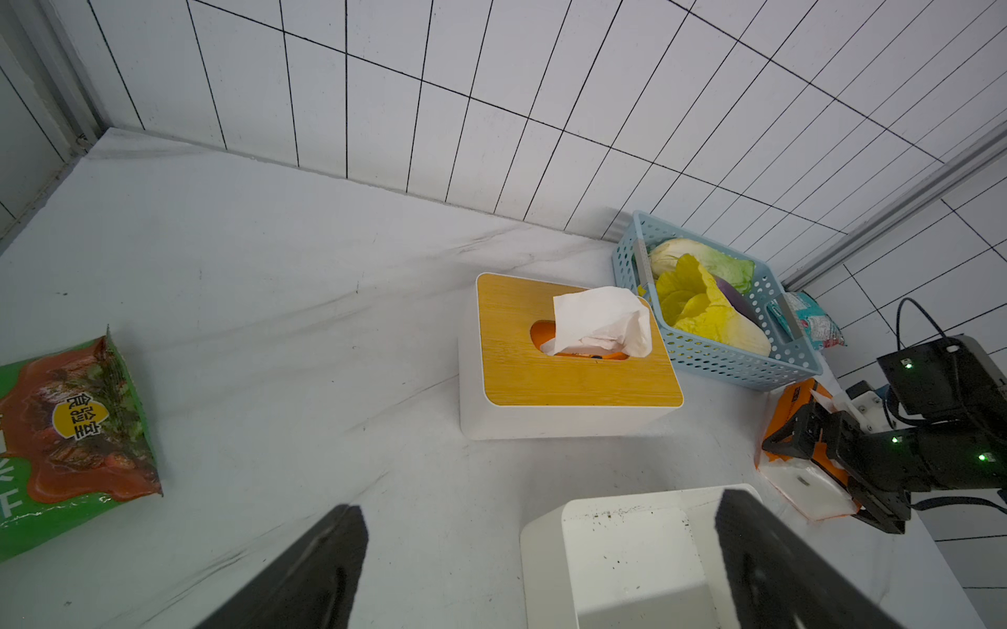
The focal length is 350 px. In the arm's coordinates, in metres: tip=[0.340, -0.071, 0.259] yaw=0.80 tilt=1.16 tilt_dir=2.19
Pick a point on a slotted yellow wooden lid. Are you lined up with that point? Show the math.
Slotted yellow wooden lid: at (529, 378)
Where the gripper would land, going straight down: (398, 574)
Error right in the image ~ 0.070 m
Error up in the image ~ 0.125 m
Image right, in the arm's axes = (cos(yaw), sin(yaw)) = (cos(0.80), sin(0.80)) = (0.697, 0.717)
Image up, in the arm's axes = (-sin(yaw), cos(yaw)) = (-0.717, 0.697)
Move = error right * image right + error up * image up = 0.070 * (0.697, 0.717) + 0.125 * (-0.717, 0.697) = (-0.041, 0.137) m
Target = tip + move = (0.340, -0.071) + (-0.041, 0.137) = (0.299, 0.066) m
Length of the move = sqrt((-0.041)**2 + 0.137**2) = 0.143 m
Lined up (within 0.02 m)? 0.143 >= 0.02, so no
